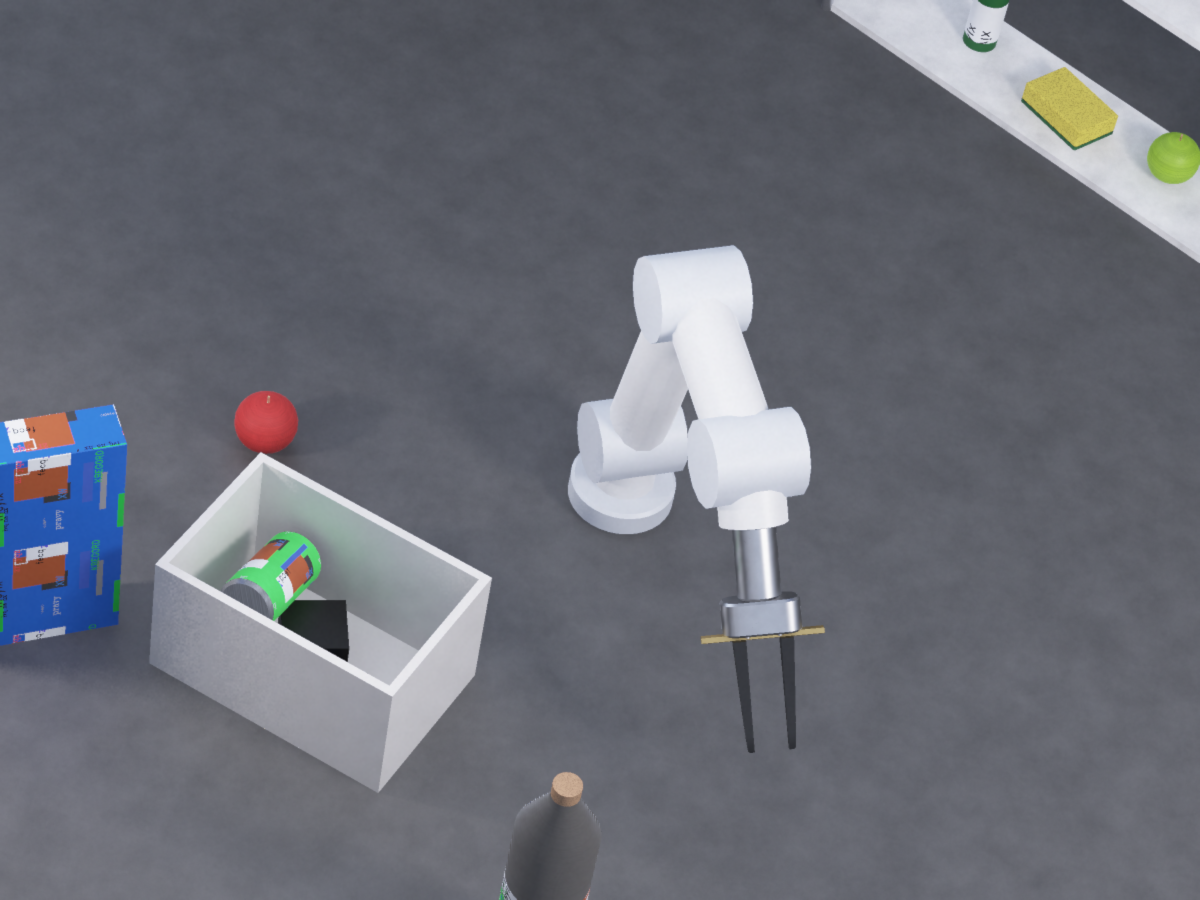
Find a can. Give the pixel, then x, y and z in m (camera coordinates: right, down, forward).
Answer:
(275,574), at (-0.352, 0.135, 3.699)

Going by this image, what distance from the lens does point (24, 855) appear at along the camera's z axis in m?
3.562

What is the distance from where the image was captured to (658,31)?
4.582 metres

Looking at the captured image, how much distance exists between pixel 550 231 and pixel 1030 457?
0.668m

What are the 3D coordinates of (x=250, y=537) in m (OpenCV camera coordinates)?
(-0.392, 0.098, 3.823)

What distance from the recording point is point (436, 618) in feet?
12.330

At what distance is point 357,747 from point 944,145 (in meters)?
1.332

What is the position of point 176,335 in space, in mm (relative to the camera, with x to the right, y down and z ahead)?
(-508, -137, 4088)

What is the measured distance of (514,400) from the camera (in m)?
4.092

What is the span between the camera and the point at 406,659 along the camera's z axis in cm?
380.1

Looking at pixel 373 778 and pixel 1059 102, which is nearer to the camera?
pixel 373 778

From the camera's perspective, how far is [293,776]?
12.063 ft

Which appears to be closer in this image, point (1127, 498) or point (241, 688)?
point (241, 688)

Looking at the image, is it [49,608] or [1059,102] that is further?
[1059,102]

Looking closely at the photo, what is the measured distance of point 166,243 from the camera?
4.189 meters

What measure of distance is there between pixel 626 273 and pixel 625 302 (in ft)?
0.168

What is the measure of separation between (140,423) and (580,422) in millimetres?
516

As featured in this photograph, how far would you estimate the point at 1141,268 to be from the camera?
14.430 ft
